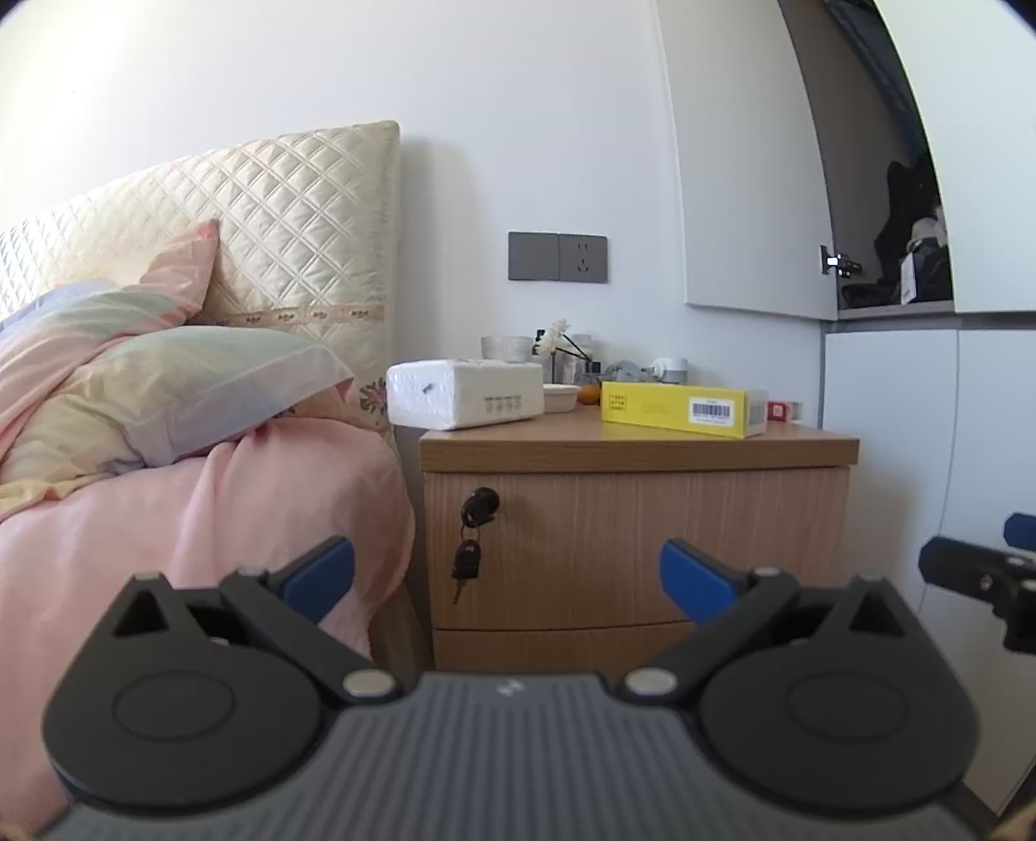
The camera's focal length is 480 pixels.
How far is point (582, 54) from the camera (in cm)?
71.8
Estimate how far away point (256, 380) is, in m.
0.392
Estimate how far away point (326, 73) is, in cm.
69.4
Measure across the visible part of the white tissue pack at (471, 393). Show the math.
Physical span: about 15.6 cm
Edges: (387, 396), (543, 391)
Apparent span = sqrt((543 - 387)^2 + (396 - 391)^2) = 156 px
